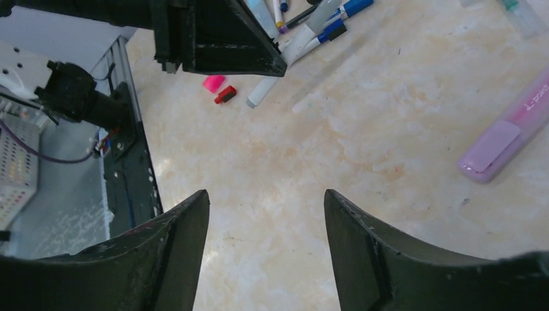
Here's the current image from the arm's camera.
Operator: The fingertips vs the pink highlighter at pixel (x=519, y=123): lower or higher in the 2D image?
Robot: lower
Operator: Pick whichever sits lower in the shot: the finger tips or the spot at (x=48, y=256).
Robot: the spot at (x=48, y=256)
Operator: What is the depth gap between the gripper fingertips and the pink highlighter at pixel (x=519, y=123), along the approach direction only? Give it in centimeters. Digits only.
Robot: 6.4
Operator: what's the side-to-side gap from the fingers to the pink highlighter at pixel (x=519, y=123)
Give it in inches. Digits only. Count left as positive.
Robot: -7.0
